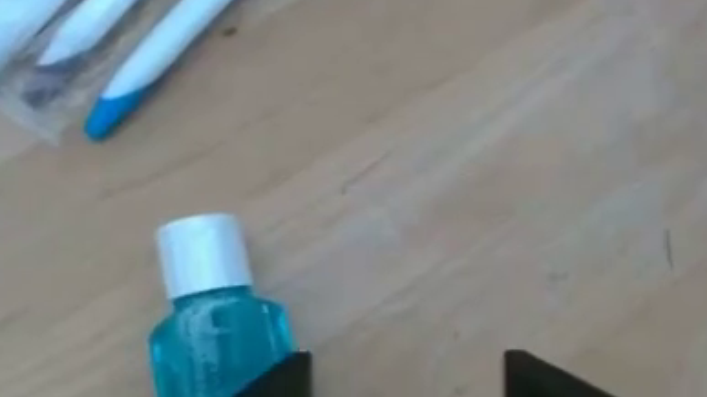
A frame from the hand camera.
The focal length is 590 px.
If the gripper pulled the blue bottle @ (220, 343) sideways toward itself, which way would the blue bottle @ (220, 343) slide, right or left, from the camera's view? Answer: Right.
Would the white cap @ (200, 240) have a smaller row number than the blue bottle @ (220, 343) in an image array where row 0 is the top? Answer: Yes.
Suppose the gripper grabbed at its current spot and missed the blue bottle @ (220, 343); from the camera's view, was the miss to the right or left of the blue bottle @ (220, 343)? Answer: Right.
Splitting the image down the middle, would the right piece hold more or less of the white cap @ (200, 240) than the left piece? Answer: Less.
